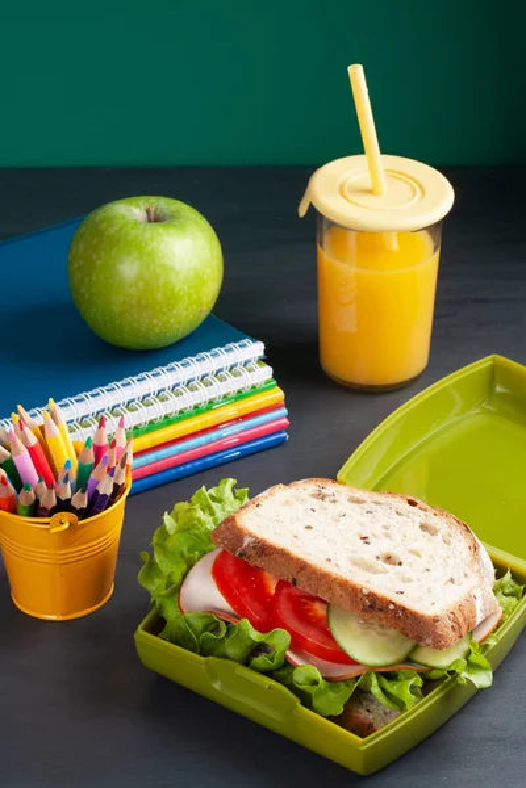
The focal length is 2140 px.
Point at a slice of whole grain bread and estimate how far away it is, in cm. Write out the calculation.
Location: (370, 556)
Edges: (238, 511), (499, 606)
Apparent size = sqrt((499 - 238)^2 + (606 - 511)^2) = 278 px
Physical size: about 12.4 cm
Depth = focal length * physical size / apparent size = 2140 * 12.4 / 278 = 95.5 cm
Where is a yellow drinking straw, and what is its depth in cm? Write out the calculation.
Location: (370, 139)
Edges: (355, 65), (392, 250)
Apparent size = sqrt((392 - 355)^2 + (250 - 65)^2) = 189 px
Physical size: about 9.8 cm
Depth = focal length * physical size / apparent size = 2140 * 9.8 / 189 = 111.0 cm
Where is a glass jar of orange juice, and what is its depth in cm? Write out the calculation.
Location: (376, 269)
Edges: (374, 388), (384, 156)
Apparent size = sqrt((384 - 374)^2 + (388 - 156)^2) = 232 px
Physical size: about 12.4 cm
Depth = focal length * physical size / apparent size = 2140 * 12.4 / 232 = 114.4 cm
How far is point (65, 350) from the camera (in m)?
1.144
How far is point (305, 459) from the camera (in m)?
1.126
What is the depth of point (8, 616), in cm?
102.0
